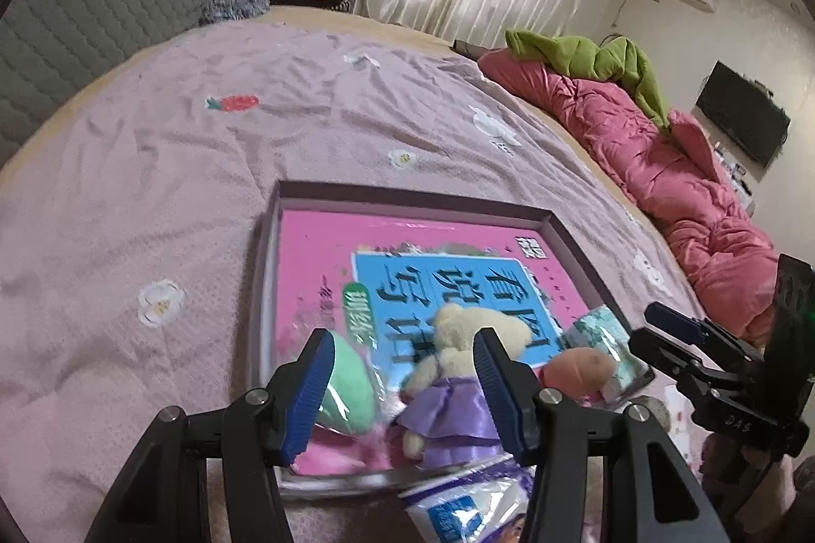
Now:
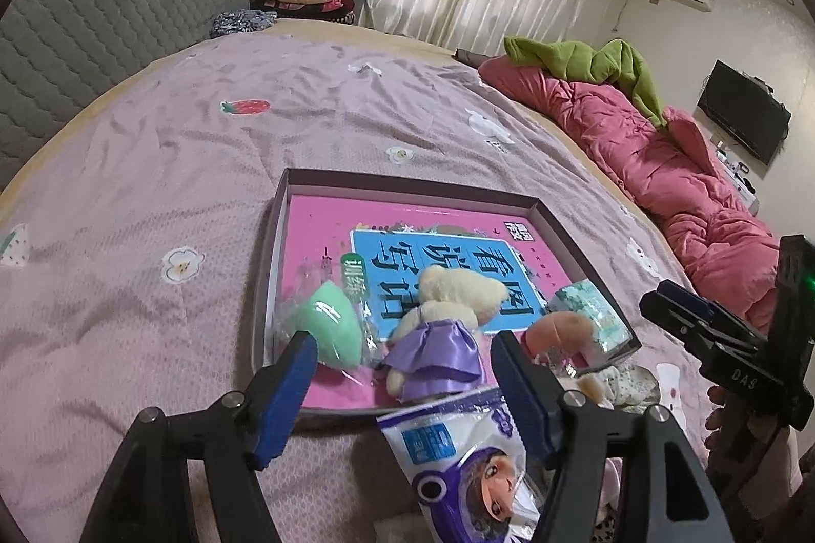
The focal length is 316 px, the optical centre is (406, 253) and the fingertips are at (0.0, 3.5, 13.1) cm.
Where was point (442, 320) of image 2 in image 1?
[464, 377]
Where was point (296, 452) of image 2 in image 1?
[309, 524]
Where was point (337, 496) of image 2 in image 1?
out of view
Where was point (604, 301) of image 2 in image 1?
[622, 330]
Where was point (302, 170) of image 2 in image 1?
[296, 183]
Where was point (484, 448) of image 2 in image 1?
[513, 518]
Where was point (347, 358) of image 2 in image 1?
[356, 419]
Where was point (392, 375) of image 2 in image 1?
[409, 437]
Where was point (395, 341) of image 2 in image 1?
[411, 394]
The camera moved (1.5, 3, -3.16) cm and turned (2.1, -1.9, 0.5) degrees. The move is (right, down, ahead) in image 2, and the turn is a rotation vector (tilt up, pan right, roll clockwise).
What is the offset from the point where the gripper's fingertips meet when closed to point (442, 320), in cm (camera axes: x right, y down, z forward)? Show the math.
Same point in image 1: (464, 377)
Lens distortion: too large to triangulate
Estimated depth ≈ 17.9 cm
Right of the camera = (x − centre x) × depth ÷ focal length = (442 − 406) × 17.9 ÷ 316 = 2.0 cm
Down from the camera = (y − centre y) × depth ÷ focal length = (320 − 253) × 17.9 ÷ 316 = 3.8 cm
From the fingertips = (right, down, depth) − fingertips = (2.0, 3.8, 17.9) − (0.0, 3.5, 13.1) = (2.0, 0.3, 4.8) cm
Would closing now pinch that exact spot? no
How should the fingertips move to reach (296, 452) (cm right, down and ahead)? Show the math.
Same point in image 1: (309, 524)
Lens distortion: too large to triangulate
Estimated depth ≈ 13.2 cm
Right of the camera ≈ -5.7 cm
Down from the camera ≈ 10.3 cm
From the fingertips = (right, down, depth) − fingertips = (-5.7, 10.3, 13.2) − (0.0, 3.5, 13.1) = (-5.7, 6.8, 0.1) cm
Would closing now pinch that exact spot? no
